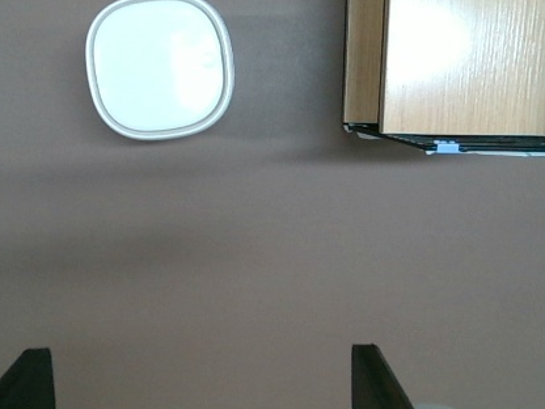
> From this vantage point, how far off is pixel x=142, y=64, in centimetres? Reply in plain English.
The depth at pixel x=142, y=64 is 43.8 cm.
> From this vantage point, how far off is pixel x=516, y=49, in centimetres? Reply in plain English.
The depth at pixel x=516, y=49 is 44.4 cm.
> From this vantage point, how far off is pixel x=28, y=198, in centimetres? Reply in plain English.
The depth at pixel x=28, y=198 is 58.8 cm.
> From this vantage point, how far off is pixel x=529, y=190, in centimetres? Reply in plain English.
The depth at pixel x=529, y=190 is 64.3 cm.
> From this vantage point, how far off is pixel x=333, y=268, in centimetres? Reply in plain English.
The depth at pixel x=333, y=268 is 64.1 cm.
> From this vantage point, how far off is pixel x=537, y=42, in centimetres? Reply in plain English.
The depth at pixel x=537, y=42 is 44.5 cm.
